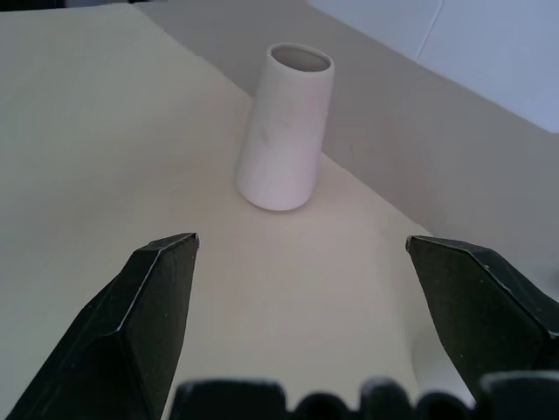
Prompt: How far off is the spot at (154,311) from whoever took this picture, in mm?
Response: The camera is 69mm from the spot at (154,311).

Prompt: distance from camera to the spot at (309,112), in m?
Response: 0.297m or so.

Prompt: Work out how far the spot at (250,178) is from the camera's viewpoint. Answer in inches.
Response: I'd estimate 13.8in.

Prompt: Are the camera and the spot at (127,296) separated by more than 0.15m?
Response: no

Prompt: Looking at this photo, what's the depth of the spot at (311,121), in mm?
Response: 304mm.

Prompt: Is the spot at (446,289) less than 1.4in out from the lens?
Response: no

